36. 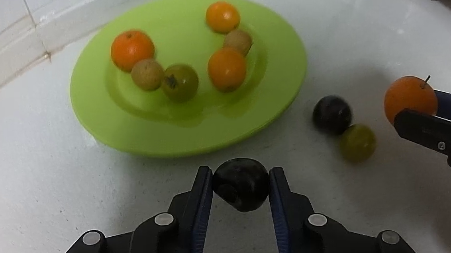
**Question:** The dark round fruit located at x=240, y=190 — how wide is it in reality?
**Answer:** 0.027 m.

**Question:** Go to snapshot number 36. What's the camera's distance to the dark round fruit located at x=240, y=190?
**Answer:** 0.104 m.

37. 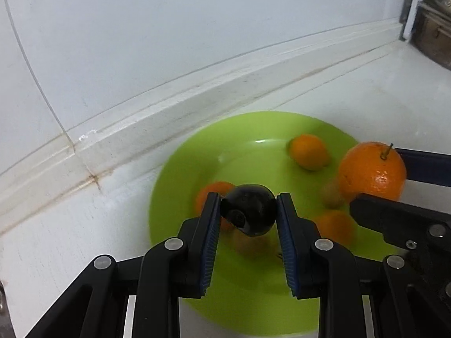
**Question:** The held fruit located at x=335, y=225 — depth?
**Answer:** 0.159 m.

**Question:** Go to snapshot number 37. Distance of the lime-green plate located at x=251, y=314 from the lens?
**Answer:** 0.129 m.

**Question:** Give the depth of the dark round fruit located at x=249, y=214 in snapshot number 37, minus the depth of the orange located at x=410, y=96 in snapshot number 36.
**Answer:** -0.020 m.

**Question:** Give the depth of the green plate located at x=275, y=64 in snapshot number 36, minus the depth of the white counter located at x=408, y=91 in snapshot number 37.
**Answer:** -0.130 m.

